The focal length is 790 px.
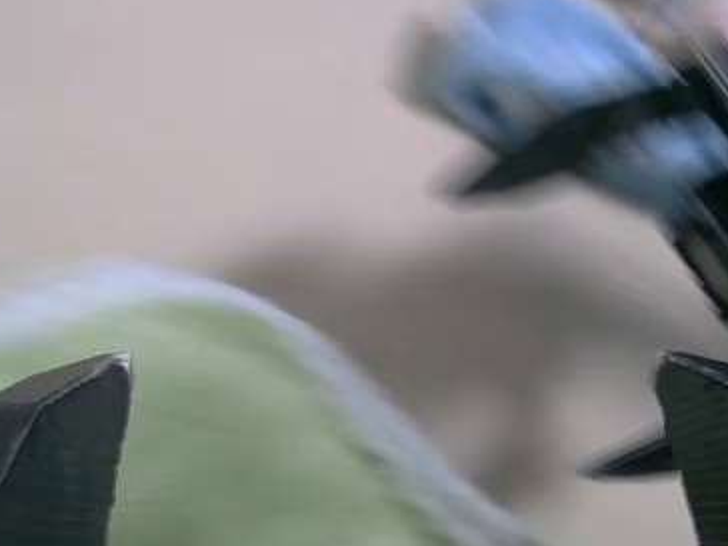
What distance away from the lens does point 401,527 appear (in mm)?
187

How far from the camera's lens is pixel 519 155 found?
217 millimetres

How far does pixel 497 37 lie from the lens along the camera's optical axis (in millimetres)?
440

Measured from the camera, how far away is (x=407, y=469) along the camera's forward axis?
7.99 inches

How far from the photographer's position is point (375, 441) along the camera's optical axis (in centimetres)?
20.2

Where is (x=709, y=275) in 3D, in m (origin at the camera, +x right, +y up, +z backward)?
(0.096, -0.001, -0.225)

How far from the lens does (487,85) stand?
396 mm

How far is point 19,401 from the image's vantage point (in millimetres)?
75

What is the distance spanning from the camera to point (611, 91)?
21.2 cm

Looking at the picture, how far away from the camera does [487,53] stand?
0.420 m

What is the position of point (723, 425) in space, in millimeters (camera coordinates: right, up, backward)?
(40, -17, -89)
